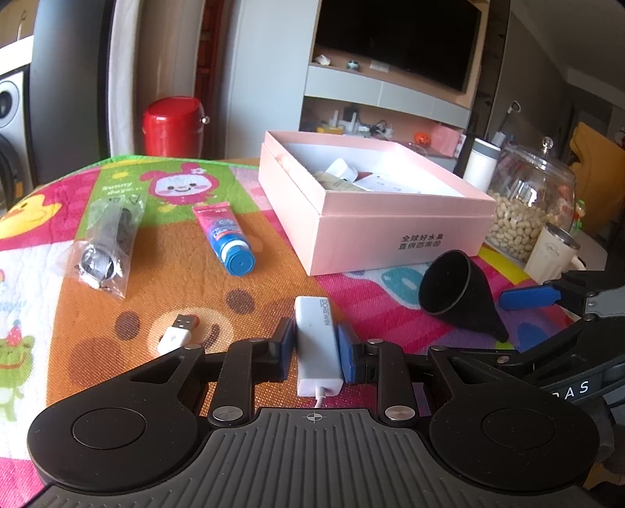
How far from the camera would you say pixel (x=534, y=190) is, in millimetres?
521
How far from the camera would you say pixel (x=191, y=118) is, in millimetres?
963
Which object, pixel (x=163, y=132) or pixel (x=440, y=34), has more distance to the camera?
pixel (x=440, y=34)
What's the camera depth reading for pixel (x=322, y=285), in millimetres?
214
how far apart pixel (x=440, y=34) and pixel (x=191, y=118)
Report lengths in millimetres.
2139
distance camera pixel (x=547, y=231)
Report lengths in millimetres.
403
